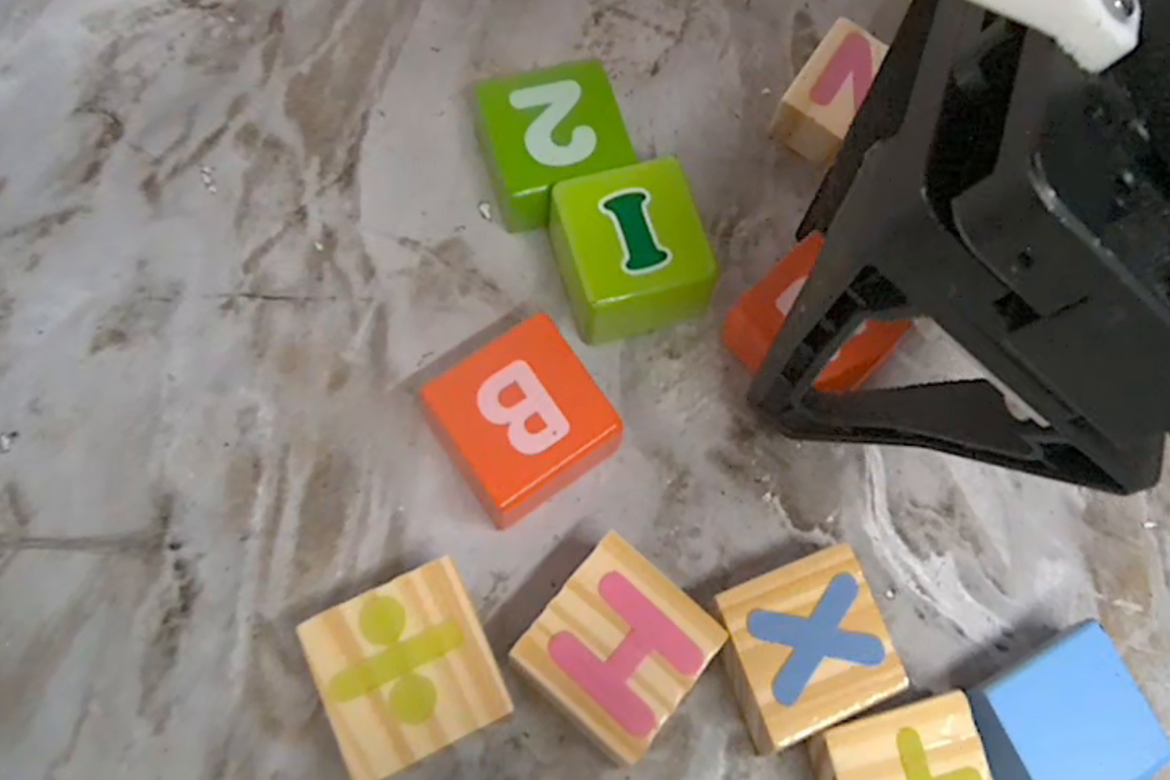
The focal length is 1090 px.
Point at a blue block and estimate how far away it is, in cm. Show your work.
Pixel: (1077, 742)
Edge pixels: (994, 777), (1140, 692)
Apparent span = sqrt((1140 - 994)**2 + (777 - 692)**2) = 169 px
Physical span ~ 3.4 cm
Depth = focal length * physical span / apparent span = 1090 * 3.4 / 169 = 21.9 cm
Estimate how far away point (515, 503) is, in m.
0.209
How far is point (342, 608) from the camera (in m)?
0.197
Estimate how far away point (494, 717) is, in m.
0.195
